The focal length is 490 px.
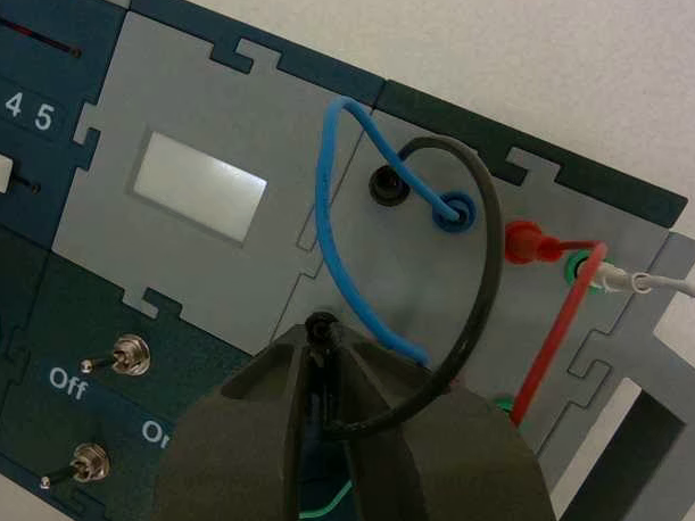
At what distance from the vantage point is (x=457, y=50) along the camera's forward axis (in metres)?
0.238

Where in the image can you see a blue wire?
(324, 212)

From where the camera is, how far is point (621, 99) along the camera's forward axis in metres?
0.232

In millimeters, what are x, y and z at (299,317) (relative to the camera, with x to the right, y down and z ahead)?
(-18, 21, 175)

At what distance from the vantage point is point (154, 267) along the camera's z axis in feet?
0.589

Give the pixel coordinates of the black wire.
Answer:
(494, 230)

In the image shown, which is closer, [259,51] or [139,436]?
[259,51]

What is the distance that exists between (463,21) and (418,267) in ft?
0.452

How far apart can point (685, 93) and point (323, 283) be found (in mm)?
183

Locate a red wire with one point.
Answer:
(560,330)

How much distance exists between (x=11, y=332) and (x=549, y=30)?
0.275m

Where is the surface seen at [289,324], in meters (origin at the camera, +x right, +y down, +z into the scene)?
(-0.022, 0.024, 0.176)

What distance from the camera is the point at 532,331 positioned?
0.166 metres

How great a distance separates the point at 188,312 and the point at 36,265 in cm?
6.9

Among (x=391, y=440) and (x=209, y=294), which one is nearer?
(x=391, y=440)

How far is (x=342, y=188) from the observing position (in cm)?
16.7

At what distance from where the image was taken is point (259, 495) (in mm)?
67

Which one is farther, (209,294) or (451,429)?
(209,294)

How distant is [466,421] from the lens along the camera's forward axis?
0.264 ft

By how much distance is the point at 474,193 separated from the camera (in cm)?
16.3
